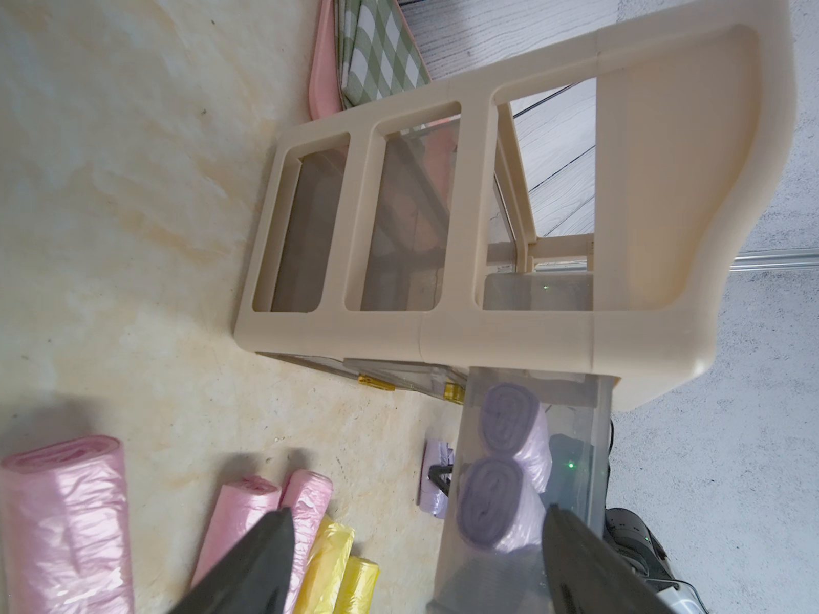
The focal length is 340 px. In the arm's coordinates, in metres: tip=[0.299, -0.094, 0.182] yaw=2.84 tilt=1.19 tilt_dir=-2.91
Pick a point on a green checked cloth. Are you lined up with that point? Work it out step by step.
Green checked cloth: at (382, 65)
Where the gripper would land if lowered straight down: (117, 446)
Offset right in the picture ≈ 0.229 m
Offset up in the picture ≈ 0.314 m
Picture right, in the arm's axes = (cos(yaw), sin(yaw)) = (cos(2.84), sin(2.84)) = (-0.955, 0.297)
Picture up, in the arm's axes = (-sin(yaw), cos(yaw)) = (-0.297, -0.955)
Move = offset right · picture right + offset up · picture up = 0.229 · (-0.955, 0.297) + 0.314 · (-0.297, -0.955) = (-0.312, -0.232) m
Target = tip + move = (0.299, -0.094) + (-0.312, -0.232) = (-0.013, -0.326) m
Distance to move = √((-0.312)² + (-0.232)²) = 0.389 m
Lined up (within 0.02 m)? 0.389 ≥ 0.02, so no
